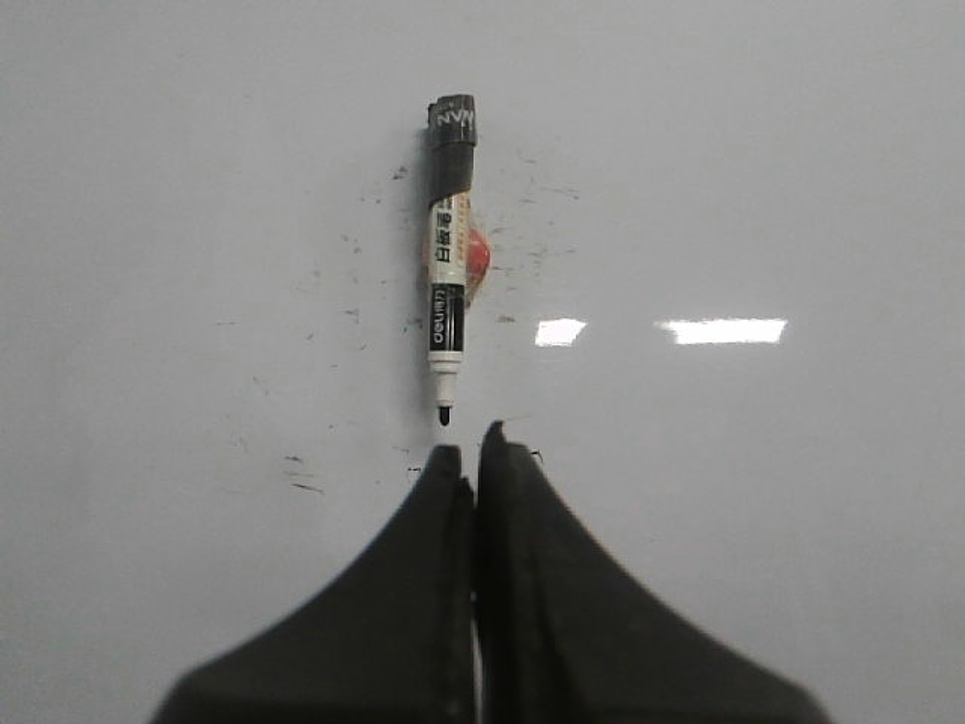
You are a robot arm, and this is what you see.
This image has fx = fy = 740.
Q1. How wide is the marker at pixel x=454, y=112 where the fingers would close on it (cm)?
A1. 1.6 cm

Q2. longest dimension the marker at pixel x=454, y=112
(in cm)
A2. 12.8 cm

